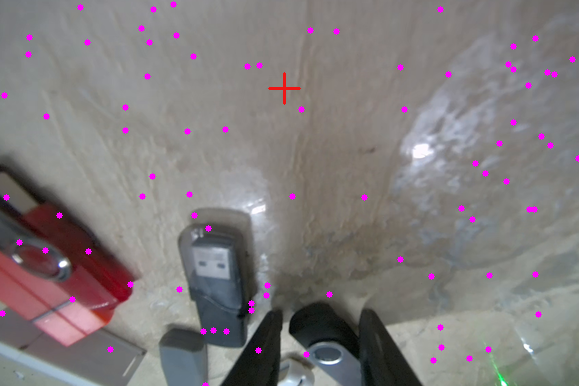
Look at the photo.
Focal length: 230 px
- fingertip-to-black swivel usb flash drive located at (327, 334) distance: 0.2 inches
